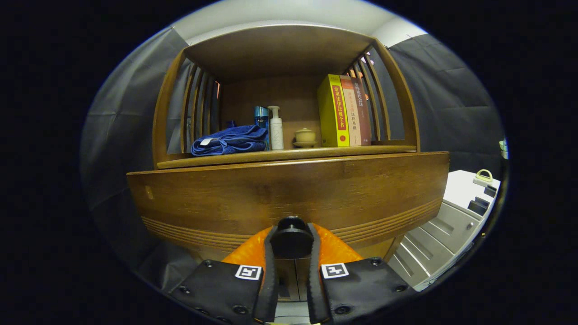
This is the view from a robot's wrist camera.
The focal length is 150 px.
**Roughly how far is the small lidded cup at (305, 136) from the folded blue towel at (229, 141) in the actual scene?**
11.5 in

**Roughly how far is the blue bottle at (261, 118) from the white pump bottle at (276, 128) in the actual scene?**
3.0 in

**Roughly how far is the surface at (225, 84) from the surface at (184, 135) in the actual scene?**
16.6 in

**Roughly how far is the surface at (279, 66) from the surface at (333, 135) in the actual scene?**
16.1 in

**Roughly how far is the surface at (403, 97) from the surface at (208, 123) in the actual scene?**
25.0 in

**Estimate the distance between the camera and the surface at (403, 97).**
9.6 in

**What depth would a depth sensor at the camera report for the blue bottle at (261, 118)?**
20.4 in

